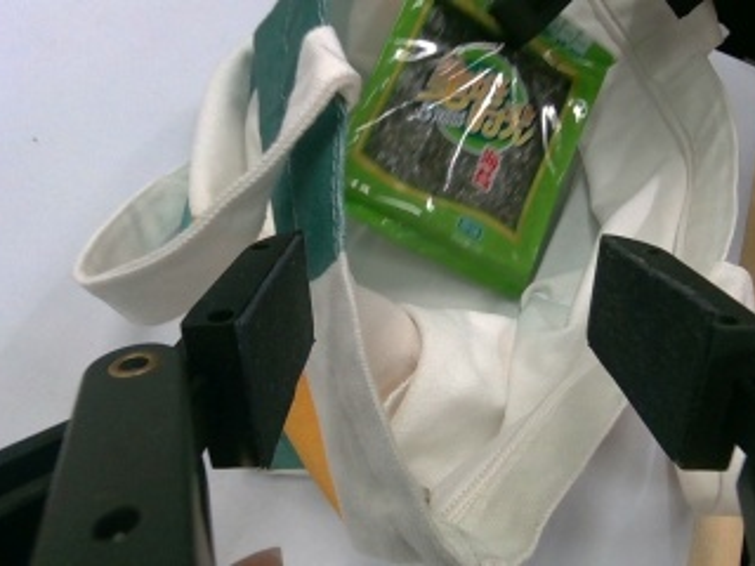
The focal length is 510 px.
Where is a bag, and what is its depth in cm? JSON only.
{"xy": [468, 397], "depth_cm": 18.6}
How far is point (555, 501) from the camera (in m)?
0.12
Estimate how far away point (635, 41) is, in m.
0.28
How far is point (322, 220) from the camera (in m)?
0.12
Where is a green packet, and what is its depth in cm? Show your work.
Pixel: (470, 112)
Endpoints: (422, 253), (500, 40)
Size in pixels = √((500 - 422)² + (253 - 40)²) = 227 px
Real size ≈ 11.0 cm
Depth = focal length · real size / size in pixels = 510 · 11.0 / 227 = 24.7 cm
